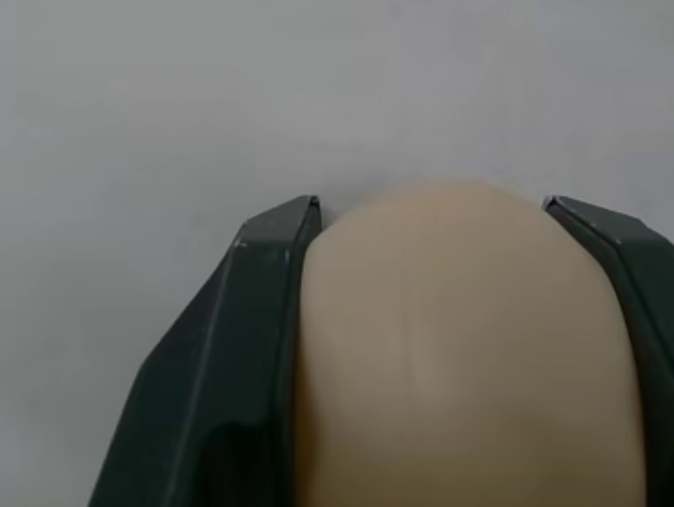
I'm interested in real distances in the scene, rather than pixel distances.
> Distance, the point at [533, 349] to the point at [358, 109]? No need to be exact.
56 millimetres
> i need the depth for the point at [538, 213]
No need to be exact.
78 millimetres
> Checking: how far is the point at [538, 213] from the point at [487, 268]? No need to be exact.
12 millimetres
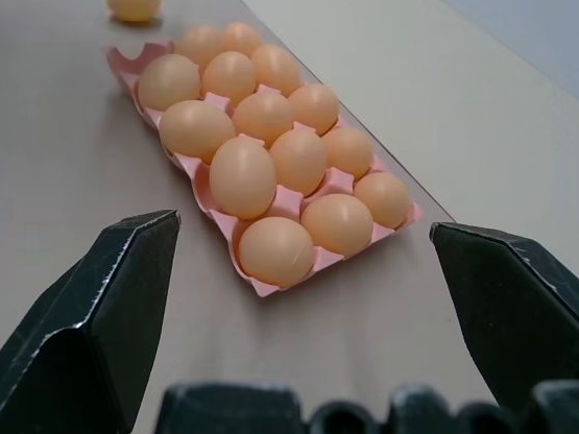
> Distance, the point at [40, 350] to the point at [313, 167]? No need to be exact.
222 millimetres
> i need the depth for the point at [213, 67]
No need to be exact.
300 millimetres
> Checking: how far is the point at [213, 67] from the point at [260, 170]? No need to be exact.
113 millimetres
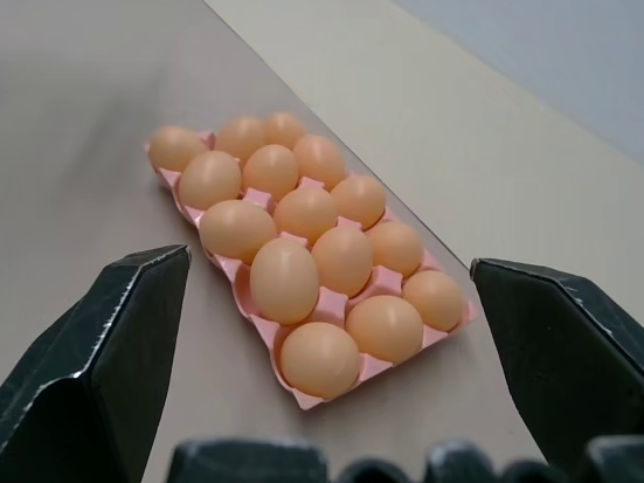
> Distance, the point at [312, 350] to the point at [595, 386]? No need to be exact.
176 millimetres
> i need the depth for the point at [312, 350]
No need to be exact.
233 millimetres
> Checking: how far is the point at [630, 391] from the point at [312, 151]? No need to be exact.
308 millimetres
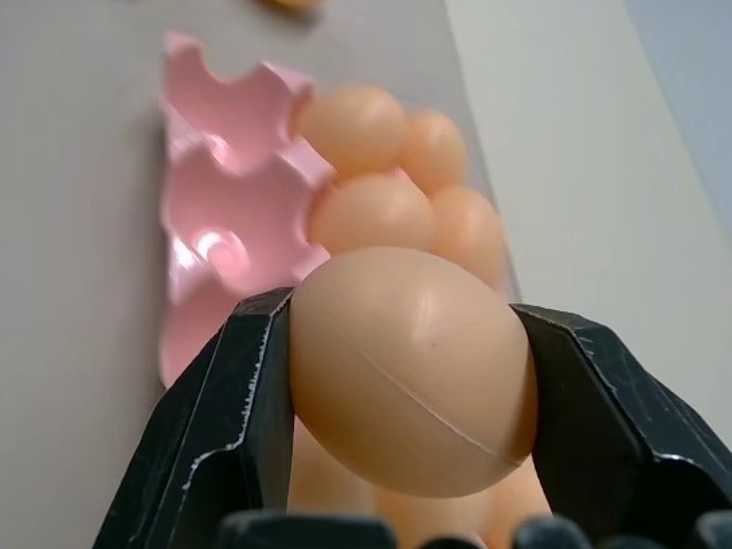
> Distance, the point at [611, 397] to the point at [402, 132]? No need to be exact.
174 millimetres
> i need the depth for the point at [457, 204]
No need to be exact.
214 millimetres
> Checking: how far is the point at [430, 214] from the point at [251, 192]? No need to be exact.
67 millimetres
